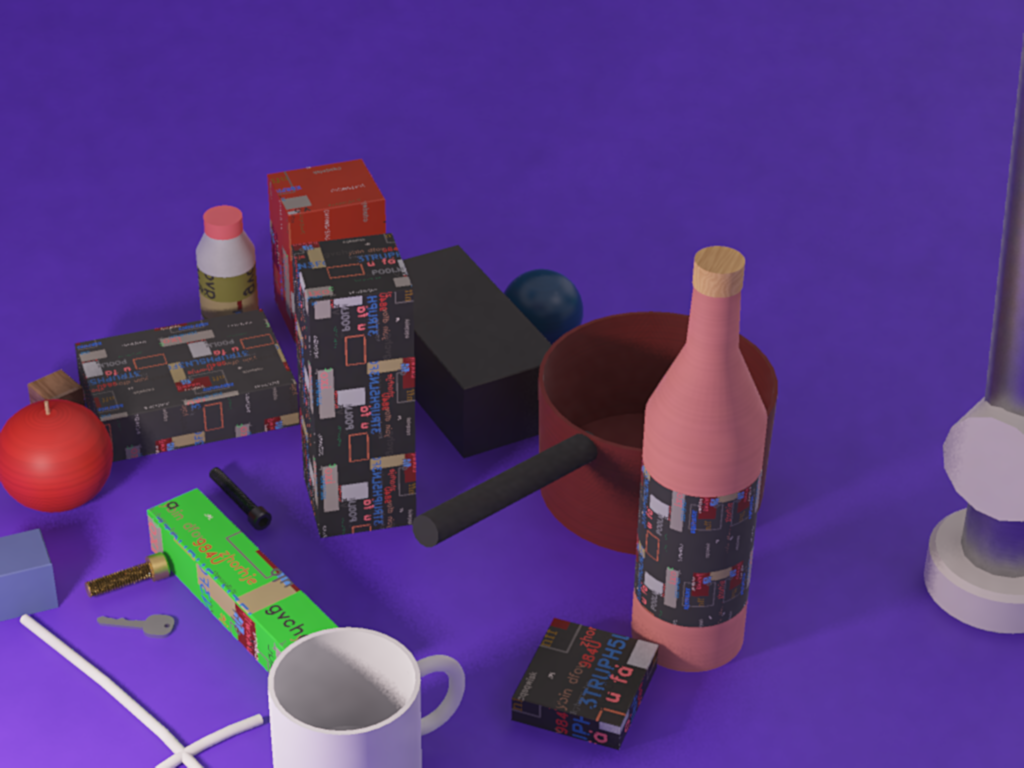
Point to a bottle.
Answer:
[226, 265]

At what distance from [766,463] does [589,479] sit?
13.5 cm

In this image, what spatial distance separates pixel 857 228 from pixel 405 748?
77.1cm

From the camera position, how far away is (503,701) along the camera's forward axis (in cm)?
140.2

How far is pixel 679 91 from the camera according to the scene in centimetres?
206.4

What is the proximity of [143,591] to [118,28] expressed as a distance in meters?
0.846

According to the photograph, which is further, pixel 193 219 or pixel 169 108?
pixel 169 108

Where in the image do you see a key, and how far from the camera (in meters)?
(148,626), 1.449 meters

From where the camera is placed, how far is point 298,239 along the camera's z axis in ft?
5.457

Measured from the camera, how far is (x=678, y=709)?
1.398m

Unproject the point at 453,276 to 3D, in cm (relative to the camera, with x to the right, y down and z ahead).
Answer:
(-4.6, -8.4, 168.3)

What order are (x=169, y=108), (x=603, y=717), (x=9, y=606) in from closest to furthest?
(x=603, y=717), (x=9, y=606), (x=169, y=108)

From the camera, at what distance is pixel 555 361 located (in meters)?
1.566

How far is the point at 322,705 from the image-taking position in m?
1.360

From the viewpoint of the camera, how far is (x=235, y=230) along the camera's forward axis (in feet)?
5.489

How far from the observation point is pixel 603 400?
1630 millimetres

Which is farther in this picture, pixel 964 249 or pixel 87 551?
pixel 964 249

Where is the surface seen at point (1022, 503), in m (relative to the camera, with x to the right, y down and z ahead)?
(0.330, 0.077, 1.394)

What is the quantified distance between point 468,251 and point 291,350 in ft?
0.664
